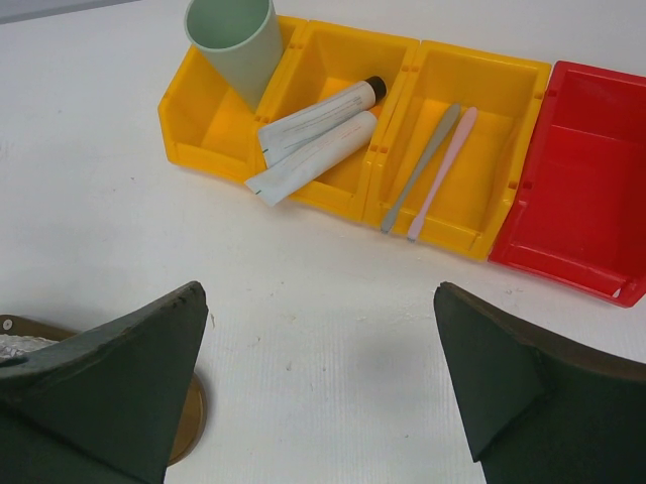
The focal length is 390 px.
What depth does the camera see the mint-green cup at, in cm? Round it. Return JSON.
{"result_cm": 41}
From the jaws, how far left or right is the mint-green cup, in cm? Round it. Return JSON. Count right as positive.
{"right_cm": -9}
